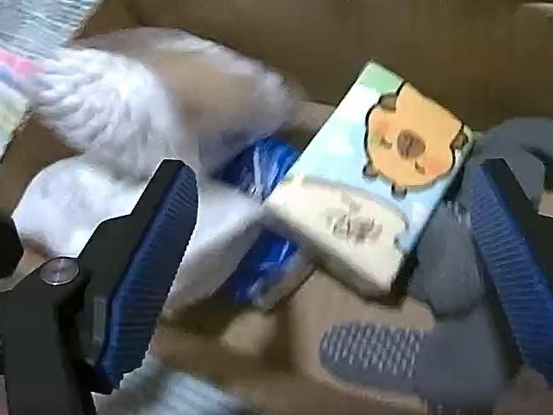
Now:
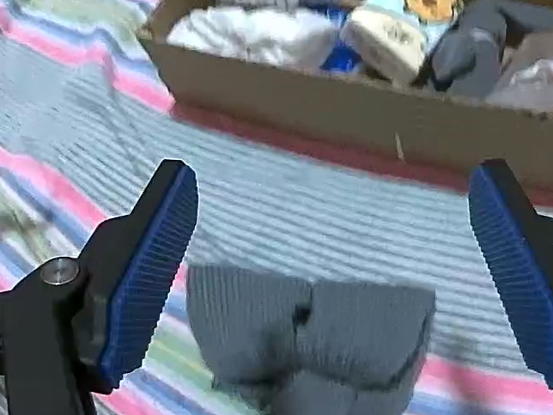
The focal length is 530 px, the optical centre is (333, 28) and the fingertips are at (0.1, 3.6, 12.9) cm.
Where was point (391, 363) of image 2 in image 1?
out of view
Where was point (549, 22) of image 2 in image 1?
out of view
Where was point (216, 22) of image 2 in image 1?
[76, 191]
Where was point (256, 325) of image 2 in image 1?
out of view
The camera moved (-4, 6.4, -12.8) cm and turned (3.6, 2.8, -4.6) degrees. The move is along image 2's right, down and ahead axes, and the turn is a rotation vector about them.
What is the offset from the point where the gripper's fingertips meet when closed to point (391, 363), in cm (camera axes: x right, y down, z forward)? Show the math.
Same point in image 1: out of view, so can't triangulate
Estimated depth ≈ 17.3 cm
Right of the camera ≈ 2.3 cm
Down from the camera ≈ 12.8 cm
From the fingertips = (right, down, depth) − fingertips = (2.3, 12.8, 17.3) − (0.1, 3.6, 12.9) = (2.2, 9.2, 4.4) cm
Is that point where the fingertips would close? no
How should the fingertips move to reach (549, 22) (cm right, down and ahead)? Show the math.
Same point in image 1: out of view, so can't triangulate
Estimated depth ≈ 28.8 cm
Right of the camera ≈ 12.5 cm
Down from the camera ≈ -0.3 cm
From the fingertips = (right, down, depth) − fingertips = (12.5, -0.3, 28.8) − (0.1, 3.6, 12.9) = (12.4, -3.9, 15.9) cm
Is that point where the fingertips would close? no
